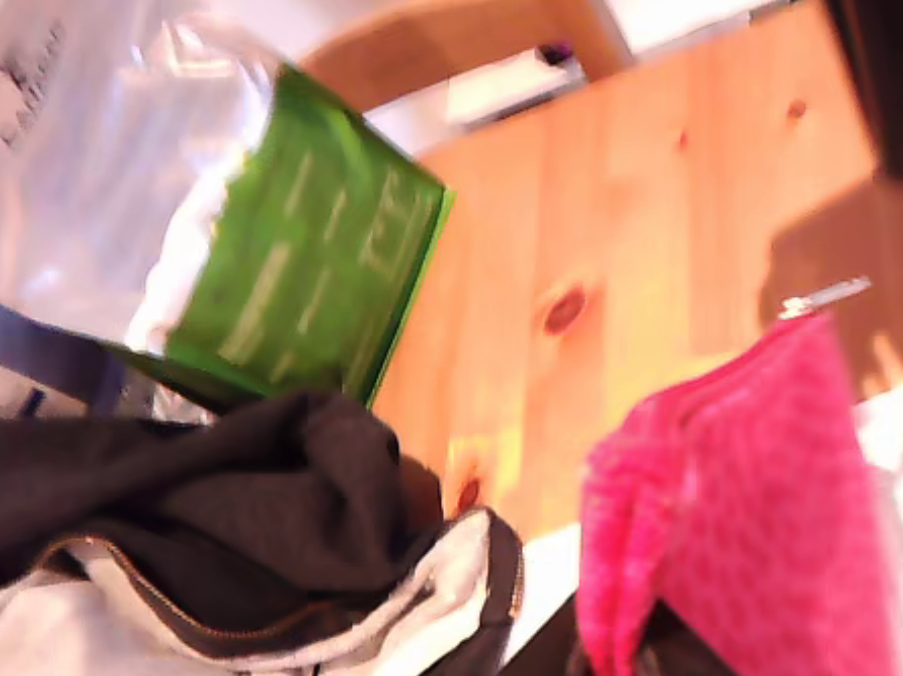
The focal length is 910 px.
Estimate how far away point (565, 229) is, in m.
0.510
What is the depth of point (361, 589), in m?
0.423
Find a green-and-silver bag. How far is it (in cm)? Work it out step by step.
Pixel: (306, 280)
Edges: (103, 342), (274, 54)
Apparent size = √((274 − 103)² + (342 − 54)²) = 335 px
Real size ≈ 16.9 cm
Depth = focal length × real size / apparent size = 910 × 16.9 / 335 = 45.9 cm
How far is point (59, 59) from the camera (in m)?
0.401
